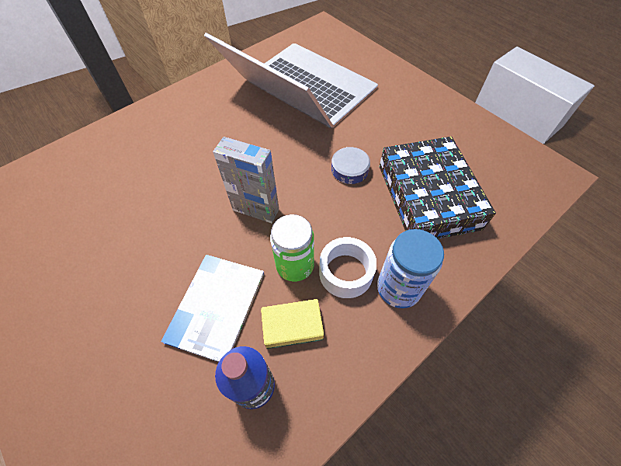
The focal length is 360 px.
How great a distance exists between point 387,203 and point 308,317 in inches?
12.26

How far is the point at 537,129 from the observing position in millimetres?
2013

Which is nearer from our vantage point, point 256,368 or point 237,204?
point 256,368

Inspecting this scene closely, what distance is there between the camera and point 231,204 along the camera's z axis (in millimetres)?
746

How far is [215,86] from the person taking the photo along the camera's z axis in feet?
3.204

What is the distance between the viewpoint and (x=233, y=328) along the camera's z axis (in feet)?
2.044

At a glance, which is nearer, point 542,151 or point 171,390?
point 171,390

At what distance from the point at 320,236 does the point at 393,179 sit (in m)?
0.192

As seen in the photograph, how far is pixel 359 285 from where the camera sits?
625 mm

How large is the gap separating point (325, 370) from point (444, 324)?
22.6 centimetres

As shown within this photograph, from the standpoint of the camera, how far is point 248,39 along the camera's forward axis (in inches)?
101.97

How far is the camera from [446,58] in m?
2.459

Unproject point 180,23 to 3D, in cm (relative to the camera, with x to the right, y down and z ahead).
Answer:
(-63.6, -102.3, 176.1)

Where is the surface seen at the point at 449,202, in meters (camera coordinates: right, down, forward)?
(0.267, -0.059, 0.695)

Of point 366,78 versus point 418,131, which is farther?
point 366,78

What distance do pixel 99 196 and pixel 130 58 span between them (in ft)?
6.561

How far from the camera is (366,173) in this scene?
786 mm
